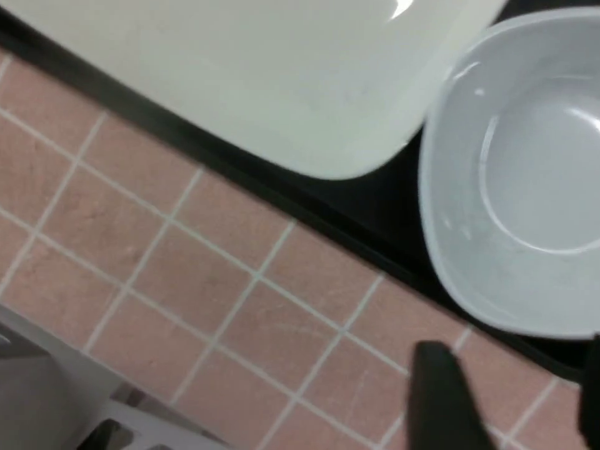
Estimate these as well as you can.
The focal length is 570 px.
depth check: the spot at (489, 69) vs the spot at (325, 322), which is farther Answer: The spot at (325, 322).
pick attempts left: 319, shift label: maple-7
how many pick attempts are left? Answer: there are 319 pick attempts left.
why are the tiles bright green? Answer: they're not green, they're pinkish-tan
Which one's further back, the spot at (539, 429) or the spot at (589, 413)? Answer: The spot at (539, 429).
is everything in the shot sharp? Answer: no, the dark parts at the bottom are blurry
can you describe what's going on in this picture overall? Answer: it's a tilted view of a pale, rounded-corner dish or tray and a whitish bowl resting on a black surface, next to pinkish tiles with light grout lines. dark, blurry parts that look like the gripper poke in at the bottom, and there are some grey objects in the lower left corner.
